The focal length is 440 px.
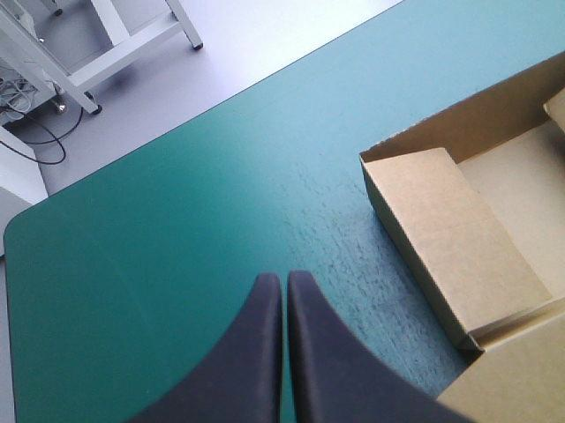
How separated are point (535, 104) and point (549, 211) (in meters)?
0.117

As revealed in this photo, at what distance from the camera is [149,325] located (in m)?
0.551

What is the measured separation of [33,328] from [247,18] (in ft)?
5.786

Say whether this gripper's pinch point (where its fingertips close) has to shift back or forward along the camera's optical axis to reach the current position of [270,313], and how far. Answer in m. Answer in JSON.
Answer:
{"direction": "back", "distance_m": 0.027}

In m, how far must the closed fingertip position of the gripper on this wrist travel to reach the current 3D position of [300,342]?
0.036

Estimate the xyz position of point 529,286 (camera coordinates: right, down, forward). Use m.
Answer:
(0.224, 0.087, 0.395)

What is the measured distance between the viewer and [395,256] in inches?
19.63

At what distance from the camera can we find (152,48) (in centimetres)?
197.2

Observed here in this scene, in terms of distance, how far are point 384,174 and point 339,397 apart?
15.04 inches

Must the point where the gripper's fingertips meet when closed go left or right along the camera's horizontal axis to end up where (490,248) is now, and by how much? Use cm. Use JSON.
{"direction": "right", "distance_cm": 19.5}

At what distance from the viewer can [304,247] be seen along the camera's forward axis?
1.765 ft

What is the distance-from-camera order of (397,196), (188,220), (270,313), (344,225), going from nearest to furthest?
(270,313), (397,196), (344,225), (188,220)

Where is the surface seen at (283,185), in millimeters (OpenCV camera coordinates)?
(7, -6, 591)

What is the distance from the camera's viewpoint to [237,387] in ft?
0.220

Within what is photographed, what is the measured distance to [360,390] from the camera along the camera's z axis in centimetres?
6.5

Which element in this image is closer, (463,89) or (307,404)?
(307,404)

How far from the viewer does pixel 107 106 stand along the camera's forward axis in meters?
2.053

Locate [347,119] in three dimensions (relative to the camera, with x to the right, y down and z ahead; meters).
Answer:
(0.096, -0.099, 0.613)

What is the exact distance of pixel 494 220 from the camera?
0.429 metres

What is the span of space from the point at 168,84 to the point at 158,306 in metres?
1.607

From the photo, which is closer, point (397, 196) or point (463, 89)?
point (397, 196)

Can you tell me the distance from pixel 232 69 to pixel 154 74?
40.9cm

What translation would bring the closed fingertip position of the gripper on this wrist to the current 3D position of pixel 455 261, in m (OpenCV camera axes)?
(0.157, 0.033, 0.274)

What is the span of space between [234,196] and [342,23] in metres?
1.459

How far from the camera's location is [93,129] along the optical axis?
6.569 ft

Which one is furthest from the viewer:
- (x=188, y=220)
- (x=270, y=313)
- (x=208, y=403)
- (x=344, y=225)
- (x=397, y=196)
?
(x=188, y=220)
